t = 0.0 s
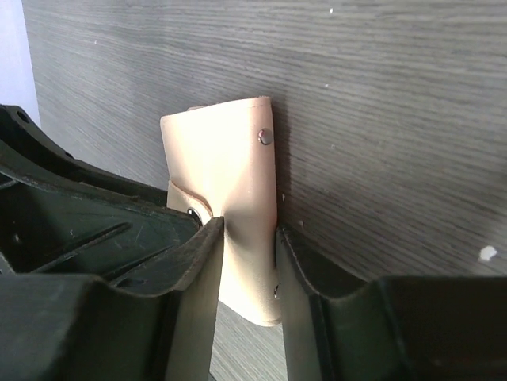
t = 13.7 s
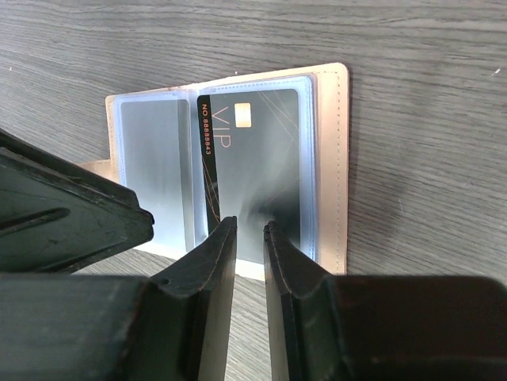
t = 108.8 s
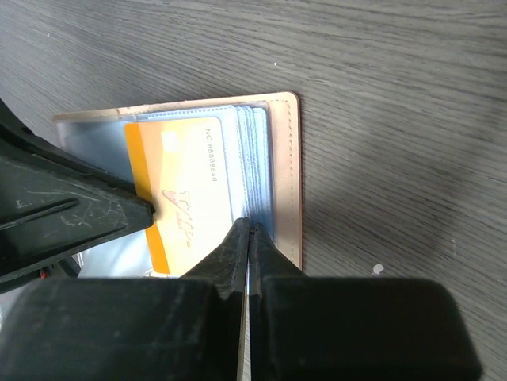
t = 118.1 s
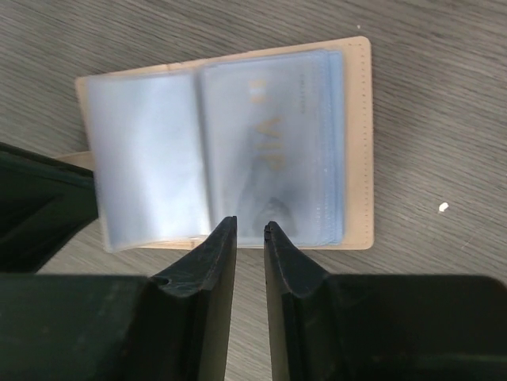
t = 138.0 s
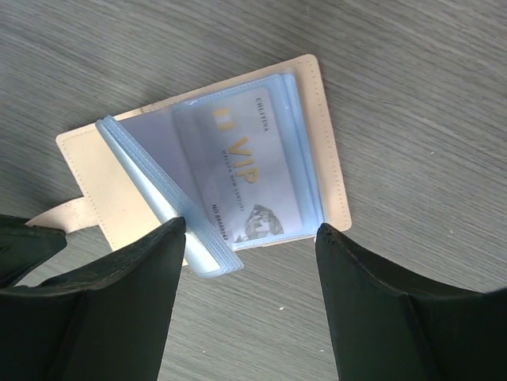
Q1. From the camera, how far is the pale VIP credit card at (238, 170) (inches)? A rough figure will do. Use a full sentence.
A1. From where the picture was taken, the pale VIP credit card at (238, 170) is about 7 in away.

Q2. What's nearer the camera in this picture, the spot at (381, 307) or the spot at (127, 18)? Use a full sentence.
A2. Measured from the camera, the closer of the spot at (381, 307) and the spot at (127, 18) is the spot at (381, 307).

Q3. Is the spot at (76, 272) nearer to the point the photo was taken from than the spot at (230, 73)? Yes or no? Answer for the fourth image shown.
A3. No.

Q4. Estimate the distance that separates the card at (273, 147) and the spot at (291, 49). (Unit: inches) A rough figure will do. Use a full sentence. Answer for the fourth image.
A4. The actual distance between the card at (273, 147) and the spot at (291, 49) is close to 2 in.

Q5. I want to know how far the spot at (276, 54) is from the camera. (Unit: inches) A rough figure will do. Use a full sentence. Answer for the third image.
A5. In camera coordinates, the spot at (276, 54) has a depth of 5 in.

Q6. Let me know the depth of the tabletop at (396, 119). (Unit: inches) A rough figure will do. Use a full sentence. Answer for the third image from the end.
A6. The tabletop at (396, 119) sits 4 in from the camera.

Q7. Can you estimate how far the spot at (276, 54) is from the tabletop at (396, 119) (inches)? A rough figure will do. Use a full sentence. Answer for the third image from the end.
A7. Measured point to point, the tabletop at (396, 119) and the spot at (276, 54) are 2 in apart.

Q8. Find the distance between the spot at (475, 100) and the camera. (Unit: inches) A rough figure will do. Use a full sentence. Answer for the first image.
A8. The distance between the lens and the spot at (475, 100) is 3 in.

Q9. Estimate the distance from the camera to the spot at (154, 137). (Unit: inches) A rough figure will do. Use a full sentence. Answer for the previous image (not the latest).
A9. Judging by eye, the spot at (154, 137) is 7 in from the camera.

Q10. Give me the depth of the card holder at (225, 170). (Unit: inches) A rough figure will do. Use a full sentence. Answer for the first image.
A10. Seen from the camera, the card holder at (225, 170) lies at a depth of 6 in.

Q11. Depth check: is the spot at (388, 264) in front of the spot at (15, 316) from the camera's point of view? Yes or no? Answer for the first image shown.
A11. No.

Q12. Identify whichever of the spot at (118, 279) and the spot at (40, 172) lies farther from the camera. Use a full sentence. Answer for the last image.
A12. In terms of distance to the camera, between the spot at (118, 279) and the spot at (40, 172) the larger belongs to the spot at (40, 172).

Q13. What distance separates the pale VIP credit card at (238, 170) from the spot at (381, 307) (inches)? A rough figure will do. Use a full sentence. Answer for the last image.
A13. The pale VIP credit card at (238, 170) and the spot at (381, 307) are 5 in apart.

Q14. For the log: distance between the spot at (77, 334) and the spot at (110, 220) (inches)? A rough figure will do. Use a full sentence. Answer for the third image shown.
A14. The distance from the spot at (77, 334) to the spot at (110, 220) is 5 in.

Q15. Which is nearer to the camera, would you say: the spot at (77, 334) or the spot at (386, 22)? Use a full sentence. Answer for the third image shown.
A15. Checking the spot at (77, 334) against the spot at (386, 22), the one with less depth is the spot at (77, 334).

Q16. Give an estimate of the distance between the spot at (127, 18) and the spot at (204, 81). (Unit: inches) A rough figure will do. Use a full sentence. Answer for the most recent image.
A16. distance from the spot at (127, 18) to the spot at (204, 81) is roughly 2 in

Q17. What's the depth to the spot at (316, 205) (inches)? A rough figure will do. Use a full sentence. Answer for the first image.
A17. Seen from the camera, the spot at (316, 205) lies at a depth of 5 in.

